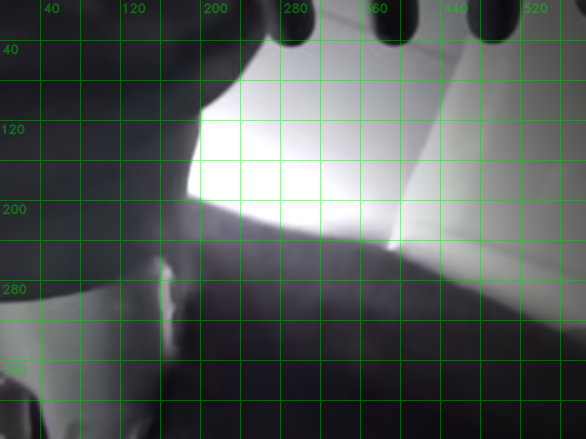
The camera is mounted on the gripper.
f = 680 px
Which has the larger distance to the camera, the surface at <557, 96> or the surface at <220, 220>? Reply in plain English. For the surface at <557, 96> versus the surface at <220, 220>, the deeper object is the surface at <557, 96>.
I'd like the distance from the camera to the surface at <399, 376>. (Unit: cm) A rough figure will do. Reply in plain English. The distance between the lens and the surface at <399, 376> is 10 centimeters.
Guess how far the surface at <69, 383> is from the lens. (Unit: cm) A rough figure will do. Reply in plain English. The camera sees the surface at <69, 383> at a depth of 9 centimeters.
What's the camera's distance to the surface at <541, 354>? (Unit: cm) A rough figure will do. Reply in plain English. Relative to the camera, the surface at <541, 354> sits at a depth of 12 centimeters.
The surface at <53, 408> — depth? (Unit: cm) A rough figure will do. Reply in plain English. The surface at <53, 408> lies at roughly 9 centimeters from the camera.
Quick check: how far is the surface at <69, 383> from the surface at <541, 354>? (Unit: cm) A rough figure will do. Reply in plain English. The surface at <69, 383> and the surface at <541, 354> sit about 8 centimeters from each other.
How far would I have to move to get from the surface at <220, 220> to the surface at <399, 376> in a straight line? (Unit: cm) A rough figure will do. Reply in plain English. A string stretched from the surface at <220, 220> to the surface at <399, 376> would measure 4 centimeters.
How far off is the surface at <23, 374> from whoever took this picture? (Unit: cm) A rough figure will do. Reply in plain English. The surface at <23, 374> appears at a camera distance of 8 centimeters.
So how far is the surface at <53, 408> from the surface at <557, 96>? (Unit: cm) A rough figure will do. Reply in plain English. Measured in 3D, the distance from the surface at <53, 408> to the surface at <557, 96> is 40 centimeters.
